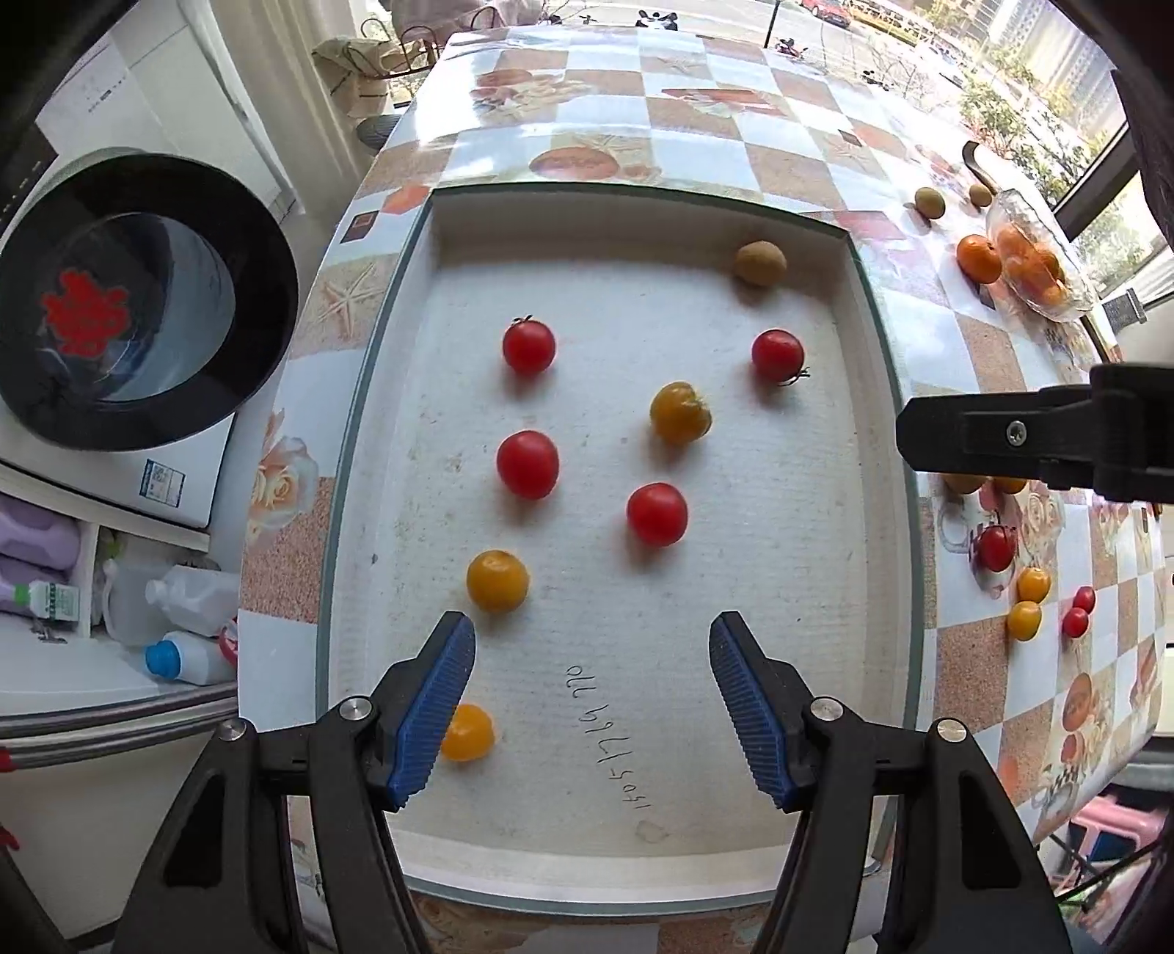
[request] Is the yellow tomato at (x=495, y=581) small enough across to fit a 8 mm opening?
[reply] no
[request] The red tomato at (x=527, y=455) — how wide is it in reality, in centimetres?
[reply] 2 cm
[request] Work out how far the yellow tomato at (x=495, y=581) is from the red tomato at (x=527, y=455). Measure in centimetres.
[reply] 4 cm
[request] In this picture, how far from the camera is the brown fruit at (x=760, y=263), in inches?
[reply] 7 in
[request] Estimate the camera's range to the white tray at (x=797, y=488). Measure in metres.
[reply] 0.17 m
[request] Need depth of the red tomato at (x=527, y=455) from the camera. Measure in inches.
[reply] 6 in
